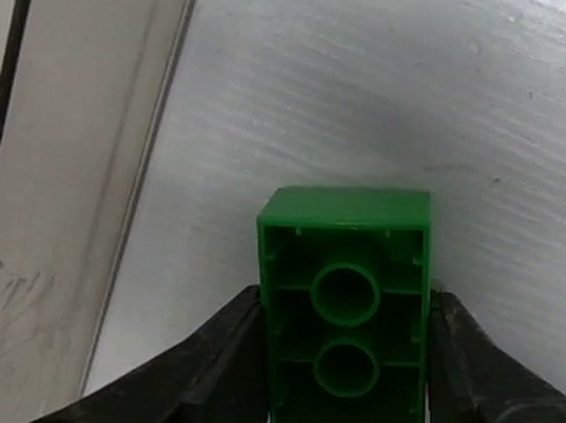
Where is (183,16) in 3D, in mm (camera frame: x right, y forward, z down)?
(-20, 142, -39)

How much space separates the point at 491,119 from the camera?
0.134m

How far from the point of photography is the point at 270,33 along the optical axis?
139 mm

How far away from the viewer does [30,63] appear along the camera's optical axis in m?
0.153

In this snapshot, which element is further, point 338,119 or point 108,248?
point 108,248

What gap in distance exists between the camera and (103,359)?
17.2 centimetres

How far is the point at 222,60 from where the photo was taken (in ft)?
0.470

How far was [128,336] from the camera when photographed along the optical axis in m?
0.168

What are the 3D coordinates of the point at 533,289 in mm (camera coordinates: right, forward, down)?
(54, 142, 17)

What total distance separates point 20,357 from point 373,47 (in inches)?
4.51

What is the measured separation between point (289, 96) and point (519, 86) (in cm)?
4.6

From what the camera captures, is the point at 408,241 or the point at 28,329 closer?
the point at 408,241

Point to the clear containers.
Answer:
(39, 67)

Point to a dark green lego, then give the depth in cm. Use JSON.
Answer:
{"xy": [345, 333], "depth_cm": 13.2}

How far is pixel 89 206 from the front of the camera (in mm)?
160

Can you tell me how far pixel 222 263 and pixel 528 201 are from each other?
0.069 m

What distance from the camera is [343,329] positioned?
0.436 ft
